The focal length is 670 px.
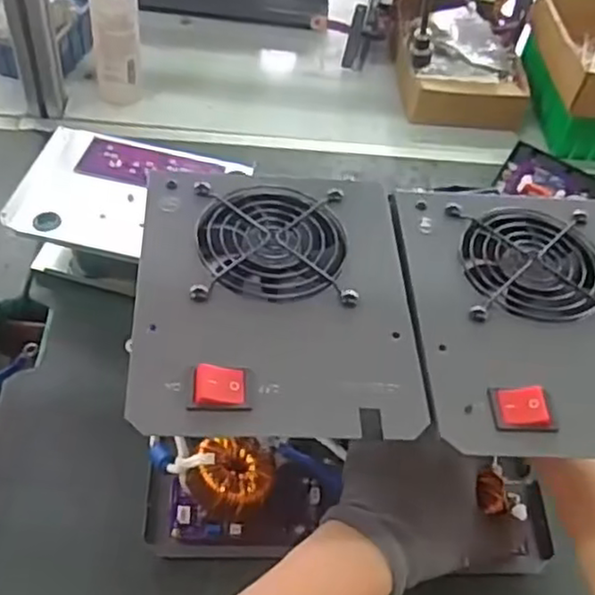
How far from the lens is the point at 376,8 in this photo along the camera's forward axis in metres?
0.981

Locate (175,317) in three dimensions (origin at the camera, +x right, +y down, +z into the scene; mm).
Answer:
(-65, 11, 353)

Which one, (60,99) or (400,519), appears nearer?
(400,519)

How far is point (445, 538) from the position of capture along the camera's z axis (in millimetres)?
418

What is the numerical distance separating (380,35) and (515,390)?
765 millimetres

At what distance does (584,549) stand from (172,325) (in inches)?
10.95

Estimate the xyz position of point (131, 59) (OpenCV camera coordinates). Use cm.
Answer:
(-19.2, -27.0, 79.7)

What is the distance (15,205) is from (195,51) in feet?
1.505

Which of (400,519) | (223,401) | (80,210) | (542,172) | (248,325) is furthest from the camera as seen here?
(542,172)

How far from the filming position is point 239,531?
0.479 metres

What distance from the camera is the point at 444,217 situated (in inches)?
16.73

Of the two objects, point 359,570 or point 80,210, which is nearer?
point 359,570

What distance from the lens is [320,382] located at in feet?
1.112

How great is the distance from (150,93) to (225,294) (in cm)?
57.0

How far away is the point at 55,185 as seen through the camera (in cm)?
62.7

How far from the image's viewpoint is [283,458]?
501mm

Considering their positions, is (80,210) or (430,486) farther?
(80,210)

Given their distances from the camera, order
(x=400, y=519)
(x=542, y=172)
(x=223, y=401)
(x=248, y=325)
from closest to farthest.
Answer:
(x=223, y=401)
(x=248, y=325)
(x=400, y=519)
(x=542, y=172)

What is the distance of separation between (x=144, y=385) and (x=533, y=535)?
352 mm

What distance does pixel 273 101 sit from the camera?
0.895 m

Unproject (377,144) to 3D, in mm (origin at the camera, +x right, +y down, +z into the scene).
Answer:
(95, -181, 839)

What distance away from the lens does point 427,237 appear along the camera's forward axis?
1.350ft

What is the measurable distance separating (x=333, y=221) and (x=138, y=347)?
14.4 centimetres
